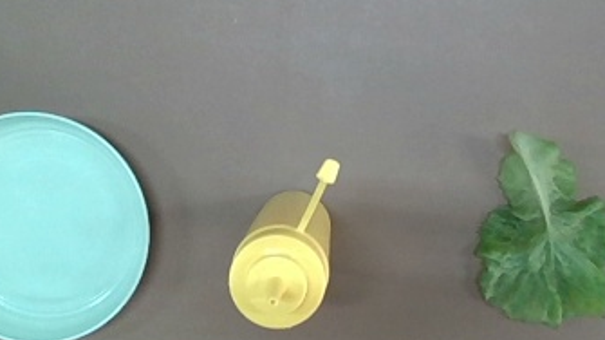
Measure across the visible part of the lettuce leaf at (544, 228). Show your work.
Actual size ≈ 15.5 cm
Endpoints: (544, 140), (544, 324)
Apparent size = 324 − 140 = 184 px
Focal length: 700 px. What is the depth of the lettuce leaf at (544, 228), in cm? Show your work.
Depth = focal length × actual size ÷ apparent size = 700 × 15.5 ÷ 184 = 59.0 cm
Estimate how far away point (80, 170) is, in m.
0.592
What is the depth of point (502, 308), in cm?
59.4
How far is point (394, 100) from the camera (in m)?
0.590
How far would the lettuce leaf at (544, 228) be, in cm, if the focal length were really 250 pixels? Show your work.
Depth = focal length × actual size ÷ apparent size = 250 × 15.5 ÷ 184 = 21.1 cm
